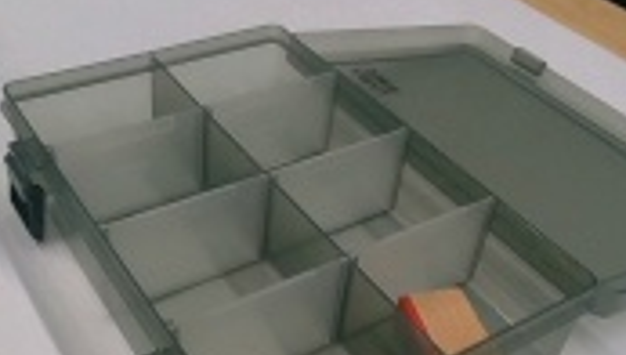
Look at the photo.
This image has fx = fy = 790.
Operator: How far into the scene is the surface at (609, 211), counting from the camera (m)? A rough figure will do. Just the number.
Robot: 0.34
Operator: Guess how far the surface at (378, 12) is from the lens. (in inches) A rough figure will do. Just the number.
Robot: 19
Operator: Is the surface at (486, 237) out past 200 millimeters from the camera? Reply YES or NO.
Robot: YES.
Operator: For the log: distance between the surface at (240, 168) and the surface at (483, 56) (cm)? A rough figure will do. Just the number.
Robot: 20
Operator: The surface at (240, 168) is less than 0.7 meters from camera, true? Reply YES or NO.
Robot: YES.
